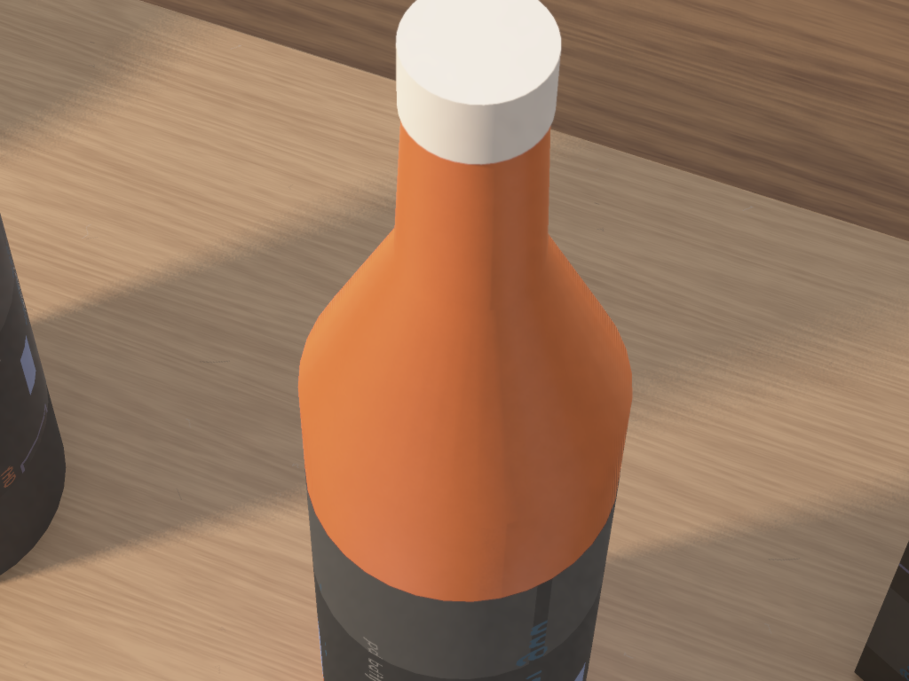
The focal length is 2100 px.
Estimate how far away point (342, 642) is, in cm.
53.9
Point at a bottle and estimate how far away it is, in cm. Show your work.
Pixel: (464, 386)
Endpoints: (306, 340), (622, 340)
Size in the image = 622 - 306 = 316 px
Actual size: about 7.1 cm
Depth = focal length * actual size / size in the image = 2100 * 7.1 / 316 = 47.2 cm
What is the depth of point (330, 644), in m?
0.552
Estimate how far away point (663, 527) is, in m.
0.669
